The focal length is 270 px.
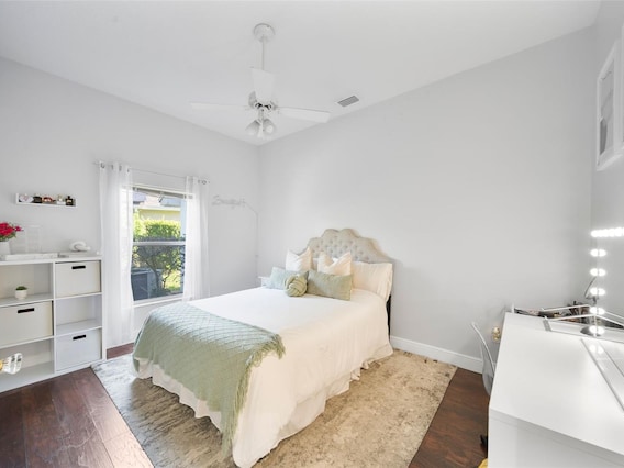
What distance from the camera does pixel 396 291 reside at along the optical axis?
316 cm

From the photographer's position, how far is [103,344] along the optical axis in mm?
2809

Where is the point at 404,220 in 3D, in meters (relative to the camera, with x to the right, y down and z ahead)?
(1.07, -0.16, 3.10)

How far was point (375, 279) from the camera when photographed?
3069 millimetres

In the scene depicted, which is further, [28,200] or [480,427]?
[28,200]

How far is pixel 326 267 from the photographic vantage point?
10.8 ft

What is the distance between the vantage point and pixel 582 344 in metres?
1.34

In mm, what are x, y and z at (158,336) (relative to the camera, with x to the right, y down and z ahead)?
(-1258, 844, 2243)

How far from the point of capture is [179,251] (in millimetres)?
3910

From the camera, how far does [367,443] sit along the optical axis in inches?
68.7

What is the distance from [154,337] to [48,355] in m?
1.44

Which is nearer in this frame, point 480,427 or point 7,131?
point 480,427

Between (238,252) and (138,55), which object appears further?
(238,252)

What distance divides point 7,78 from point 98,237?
5.33 ft

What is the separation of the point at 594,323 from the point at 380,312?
5.44ft

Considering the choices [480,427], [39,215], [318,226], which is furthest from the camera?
[318,226]

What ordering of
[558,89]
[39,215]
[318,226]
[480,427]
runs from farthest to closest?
1. [318,226]
2. [39,215]
3. [558,89]
4. [480,427]

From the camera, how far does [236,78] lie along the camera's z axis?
2777 mm

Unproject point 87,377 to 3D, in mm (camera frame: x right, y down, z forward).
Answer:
(-2084, 1331, 2543)

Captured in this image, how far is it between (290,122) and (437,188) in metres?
2.23

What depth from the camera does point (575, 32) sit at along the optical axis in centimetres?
215

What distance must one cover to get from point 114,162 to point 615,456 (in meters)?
4.17

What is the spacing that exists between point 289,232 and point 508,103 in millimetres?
3089
